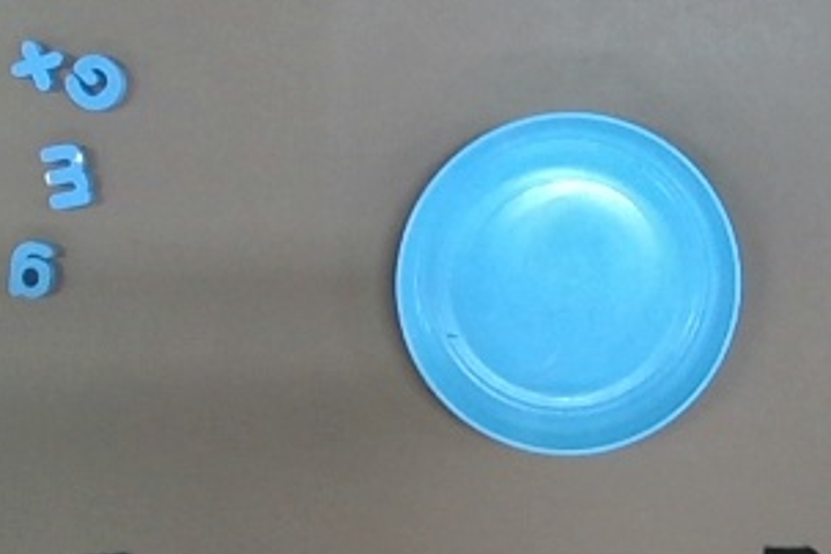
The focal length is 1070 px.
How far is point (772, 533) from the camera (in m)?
0.644
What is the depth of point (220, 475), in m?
0.635
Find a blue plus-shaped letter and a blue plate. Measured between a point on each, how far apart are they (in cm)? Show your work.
Blue plus-shaped letter: pixel (39, 61), depth ≈ 61.4 cm
Blue plate: pixel (571, 248), depth ≈ 62.7 cm
Difference across the image ≈ 32.8 cm
Depth difference = 62.7 - 61.4 = 1.3 cm
Distance = √(difference across the image² + depth difference²) = √(32.8² + 1.3²) = 32.8 cm
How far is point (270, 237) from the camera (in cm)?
62.7
